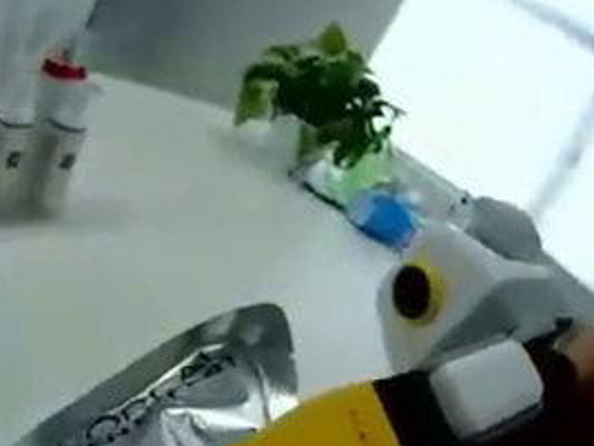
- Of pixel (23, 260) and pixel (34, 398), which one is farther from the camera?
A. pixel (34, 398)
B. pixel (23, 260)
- B.
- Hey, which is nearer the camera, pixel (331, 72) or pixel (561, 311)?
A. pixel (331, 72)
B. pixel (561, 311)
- B.
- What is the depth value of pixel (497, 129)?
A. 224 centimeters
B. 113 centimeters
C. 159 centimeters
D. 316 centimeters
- A.
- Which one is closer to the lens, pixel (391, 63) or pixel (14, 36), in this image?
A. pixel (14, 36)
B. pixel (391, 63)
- A.
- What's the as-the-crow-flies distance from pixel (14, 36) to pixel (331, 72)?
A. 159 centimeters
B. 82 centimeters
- B.
